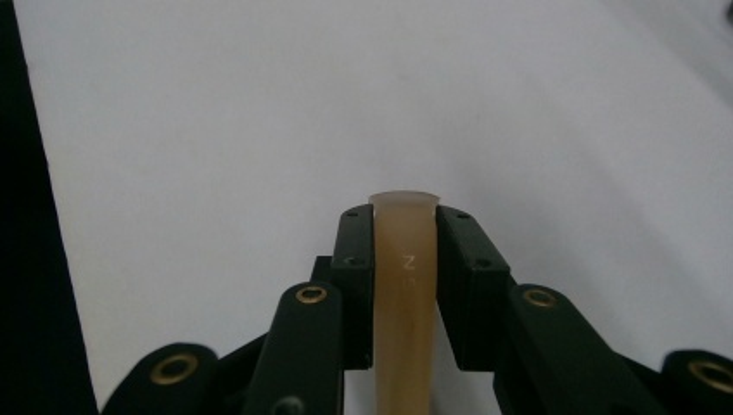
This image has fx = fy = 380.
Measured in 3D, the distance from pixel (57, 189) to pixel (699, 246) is 22.0 centimetres.
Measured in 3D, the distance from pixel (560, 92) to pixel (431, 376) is 11.7 centimetres.
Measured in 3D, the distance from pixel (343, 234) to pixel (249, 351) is 3.0 centimetres.
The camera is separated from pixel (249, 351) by 6.5 centimetres.
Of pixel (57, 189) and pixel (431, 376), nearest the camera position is pixel (431, 376).
